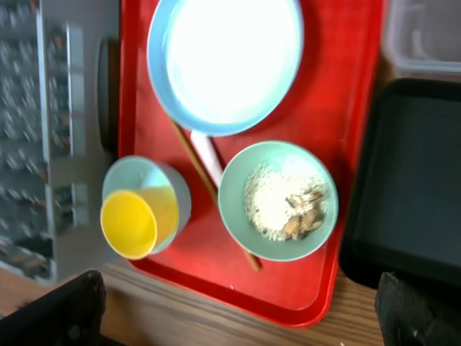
Input: How far away is the red serving tray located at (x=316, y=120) from the hand's fingertips? (Unit: millimetres)
Output: 256
Input: In the left-right direction, how far is the thin wooden stick from the fingers? (Unit: millimetres) Count left as positive.
Output: 63
Input: Distance between end-effector fingertips and the round plate located at (x=225, y=44)? (Unit: millimetres)
Output: 307
Input: Going 440 mm along the direction the fingers point: short of the thin wooden stick still?
Output: no
